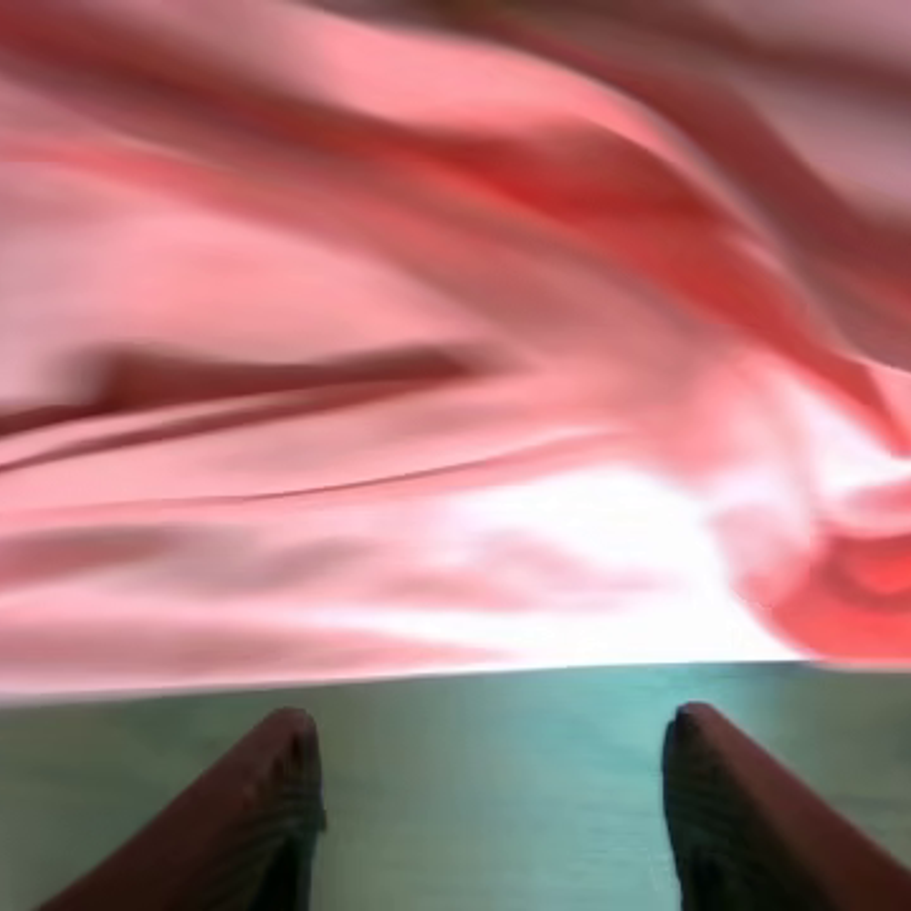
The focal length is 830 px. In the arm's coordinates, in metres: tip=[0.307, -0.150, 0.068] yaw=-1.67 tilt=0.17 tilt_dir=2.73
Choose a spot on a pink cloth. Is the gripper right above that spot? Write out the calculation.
Pink cloth: pixel (287, 342)
Going straight down, the gripper lands at: (512, 406)
Offset right in the image ≈ -0.041 m
Offset up in the image ≈ 0.012 m
Image right, in the arm's axes = (cos(yaw), sin(yaw)) = (cos(-1.67), sin(-1.67)) = (-0.099, -0.995)
Image up, in the arm's axes = (-sin(yaw), cos(yaw)) = (0.995, -0.099)
Move = offset right × image right + offset up × image up = -0.041 × (-0.099, -0.995) + 0.012 × (0.995, -0.099) = (0.016, 0.040) m
Goal = tip + move = (0.307, -0.150) + (0.016, 0.040) = (0.323, -0.110) m
Length of the move = √(0.016² + 0.040²) = 0.043 m
Lined up (within 0.02 m)? 0.043 ≥ 0.02, so no
